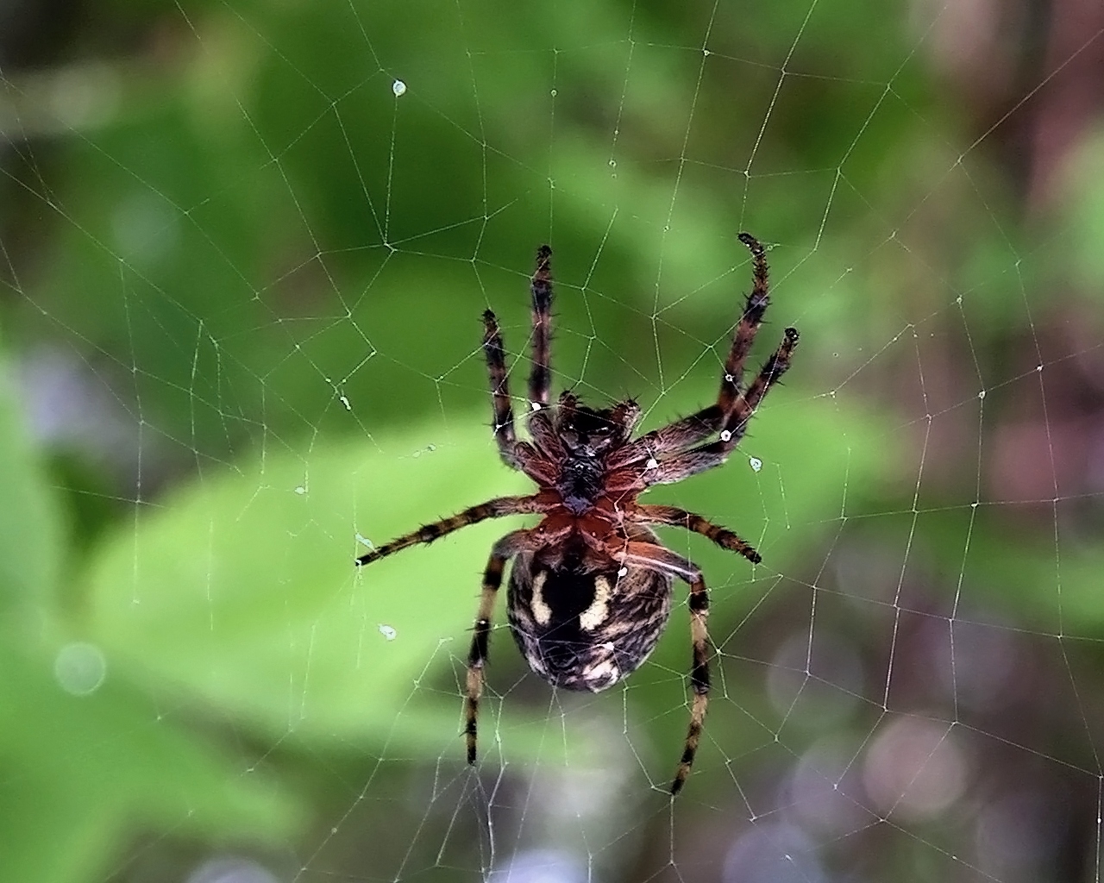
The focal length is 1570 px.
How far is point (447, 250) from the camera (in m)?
0.08
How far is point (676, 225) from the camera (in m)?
0.08
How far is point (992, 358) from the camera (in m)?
0.10
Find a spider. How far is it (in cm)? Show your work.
Location: (599, 516)
Edges: (472, 763), (741, 233)
Size in pixels = sqrt((741 - 472)^2 + (763 - 233)^2) = 594 px
True size ≈ 2.8 cm
Depth = focal length * true size / size in pixels = 1570 * 2.8 / 594 = 7.4 cm
